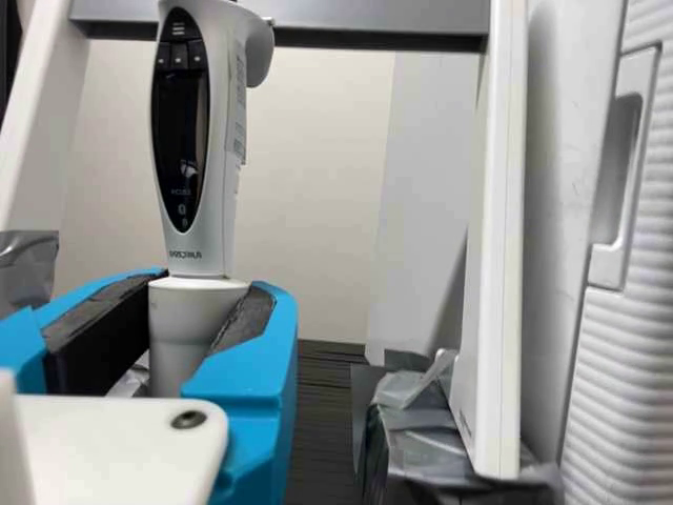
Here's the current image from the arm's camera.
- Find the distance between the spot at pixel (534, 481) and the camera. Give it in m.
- Approx. 0.223 m
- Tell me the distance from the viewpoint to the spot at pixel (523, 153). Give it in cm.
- Approx. 24.0 cm
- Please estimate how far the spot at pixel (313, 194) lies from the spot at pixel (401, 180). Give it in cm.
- Approx. 42.0 cm
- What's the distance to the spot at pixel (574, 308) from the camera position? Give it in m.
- Approx. 0.240 m
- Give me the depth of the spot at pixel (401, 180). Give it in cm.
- Approx. 50.6 cm
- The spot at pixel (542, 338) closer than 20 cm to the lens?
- No
